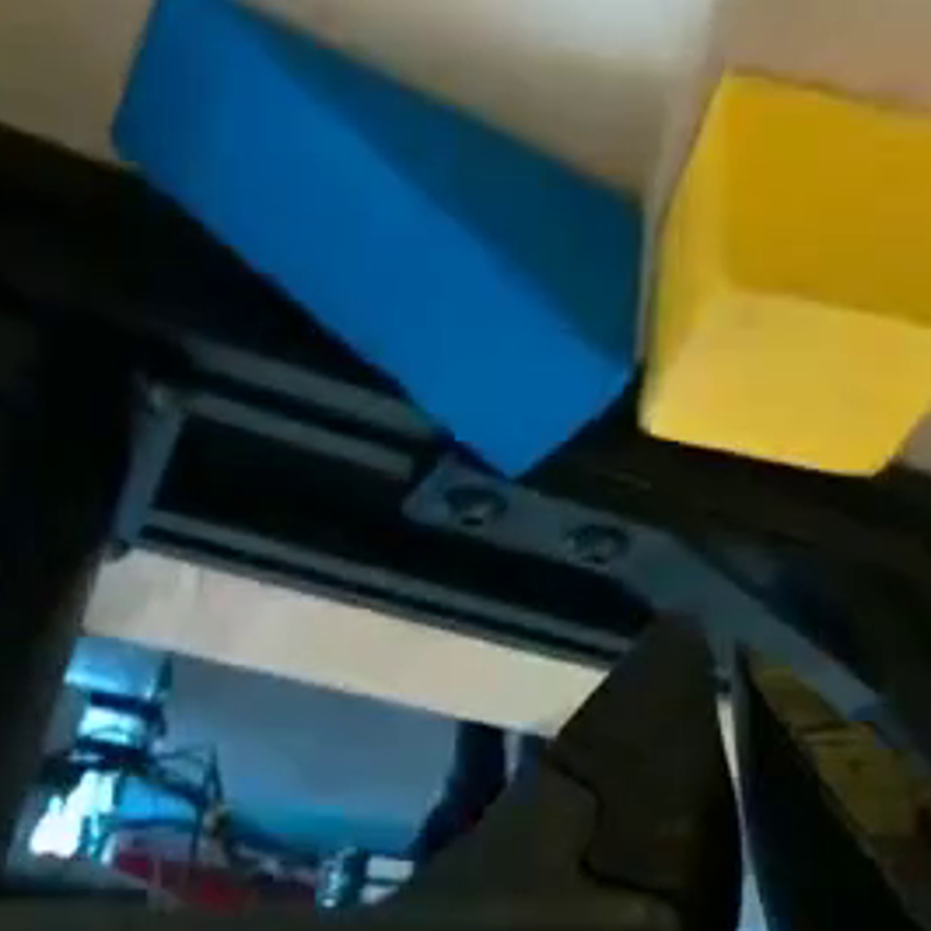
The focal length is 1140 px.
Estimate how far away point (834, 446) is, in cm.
13.3
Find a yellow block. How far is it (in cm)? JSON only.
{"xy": [813, 274], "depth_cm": 11.4}
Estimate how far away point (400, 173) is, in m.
0.123
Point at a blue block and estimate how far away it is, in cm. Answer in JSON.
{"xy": [393, 218], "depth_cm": 12.6}
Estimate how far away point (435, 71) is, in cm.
12.7
